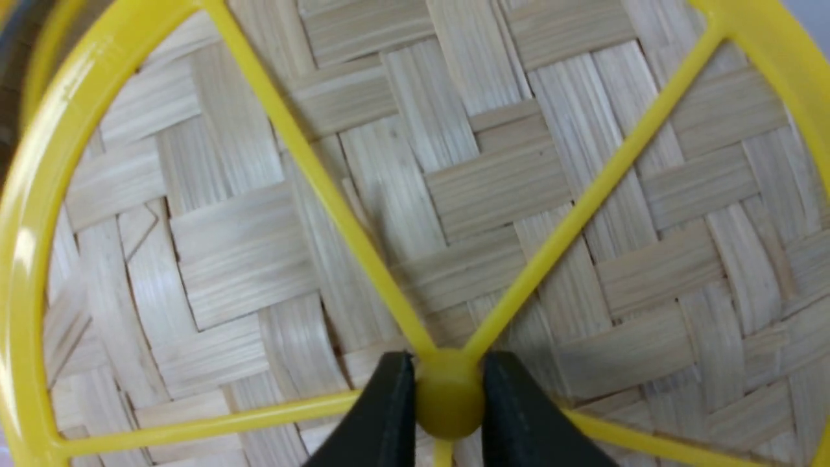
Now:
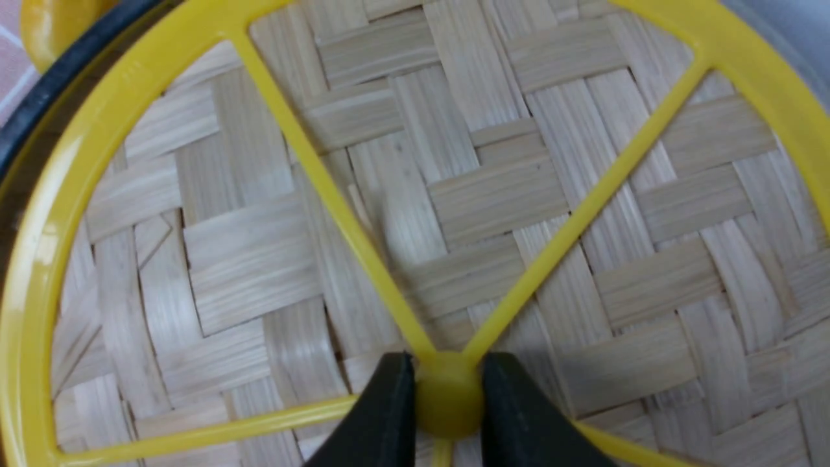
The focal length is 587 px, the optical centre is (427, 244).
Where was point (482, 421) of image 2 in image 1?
on the gripper
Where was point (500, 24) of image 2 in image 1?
out of view
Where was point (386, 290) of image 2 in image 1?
moved
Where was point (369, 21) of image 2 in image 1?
out of view
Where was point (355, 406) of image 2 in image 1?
on the gripper
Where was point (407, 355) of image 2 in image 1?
on the gripper
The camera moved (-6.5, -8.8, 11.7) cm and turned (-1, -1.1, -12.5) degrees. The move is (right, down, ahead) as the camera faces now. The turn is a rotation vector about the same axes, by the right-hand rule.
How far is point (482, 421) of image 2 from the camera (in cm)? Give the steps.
Same point in image 1: it moves with the camera, so can't triangulate
Depth by eye ≈ 10.8 cm
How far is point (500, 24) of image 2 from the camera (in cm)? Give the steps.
Same point in image 1: out of view, so can't triangulate
Depth by eye ≈ 12.7 cm
